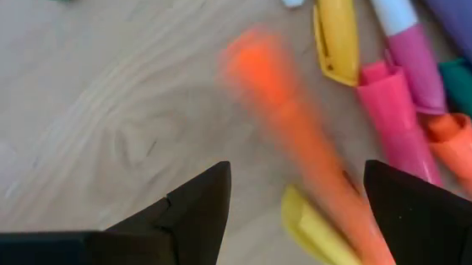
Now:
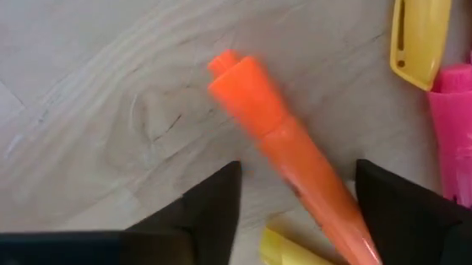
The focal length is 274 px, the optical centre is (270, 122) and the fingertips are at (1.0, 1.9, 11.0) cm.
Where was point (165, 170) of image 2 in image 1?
[150, 191]
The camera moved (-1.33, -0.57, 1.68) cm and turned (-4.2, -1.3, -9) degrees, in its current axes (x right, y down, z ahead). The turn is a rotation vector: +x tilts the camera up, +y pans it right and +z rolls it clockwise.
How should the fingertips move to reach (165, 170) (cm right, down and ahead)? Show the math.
In image 1: (150, 191)
Lens distortion: small
With the camera's turn undone = (150, 191) rotated by (4.2, 1.3, 9) degrees = (151, 151)
Parallax in y = 151 − 170 = -19 px
Pixels from centre = 151 − 122 = 29 px
Depth = (focal length × move down − pixels from centre × move ahead) / parallax = (274 × (-0.57) − 29 × 1.68) / (-19) = (-156.18 − 48.72) / (-19) = -204.9 / (-19) = 10.8 cm
Right of the camera = (x − centre x) × depth / focal length = (165 − 270) × 10.8 / 274 = -4.1 cm
Down from the camera = (y − centre y) × depth / focal length = (170 − 122) × 10.8 / 274 = 1.9 cm
From the fingertips = (right, down, depth) − fingertips = (-4.1, 1.9, 10.8) − (1.0, 1.9, 11.0) = (-5.1, 0.0, -0.2) cm
Would the fingertips close on that exact spot? no
